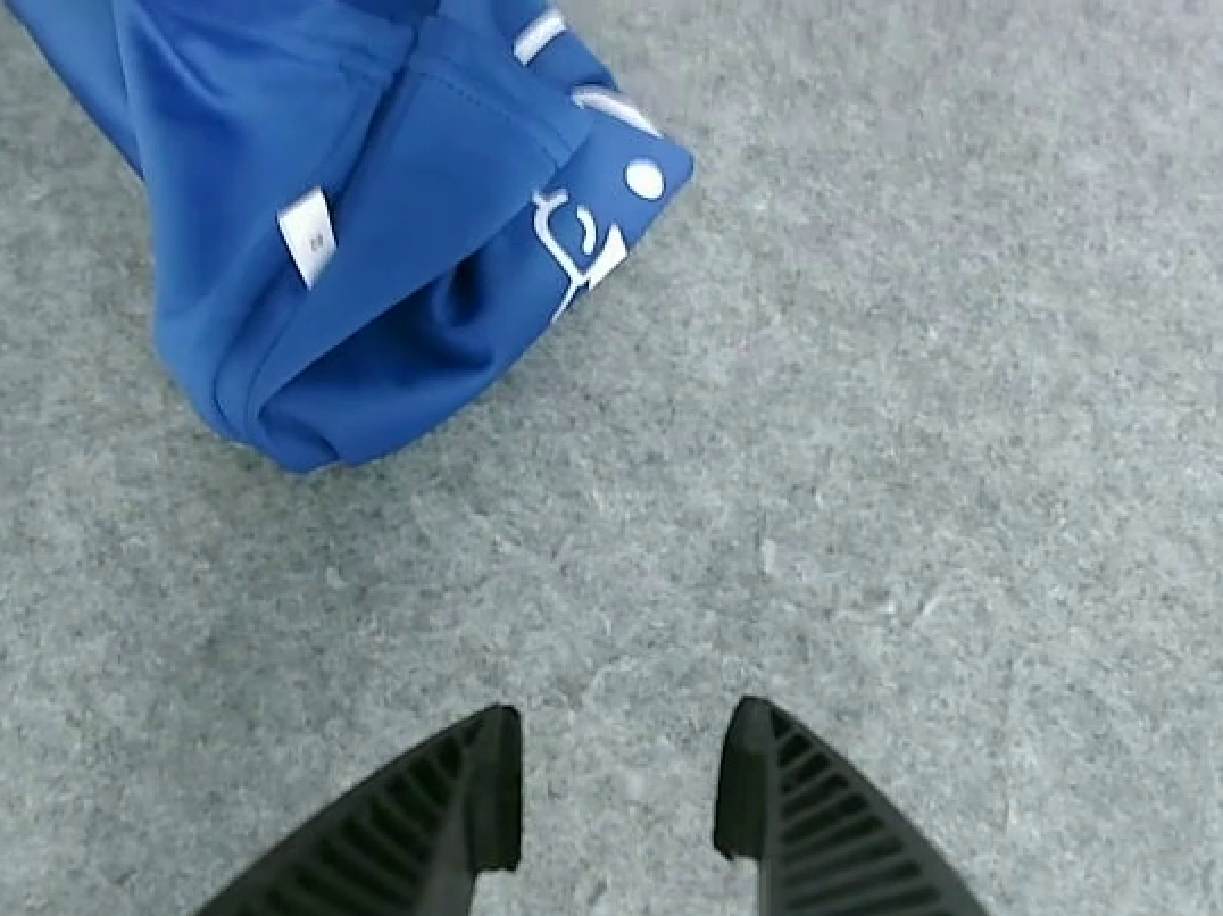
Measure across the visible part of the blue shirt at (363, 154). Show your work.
True size ≈ 13.3 cm
Edges: (152, 247), (591, 54)
Size in the image = √((591 − 152)² + (247 − 54)²) = 480 px
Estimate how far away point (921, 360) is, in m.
0.310
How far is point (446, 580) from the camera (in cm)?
27.5
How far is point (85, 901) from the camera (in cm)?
24.6
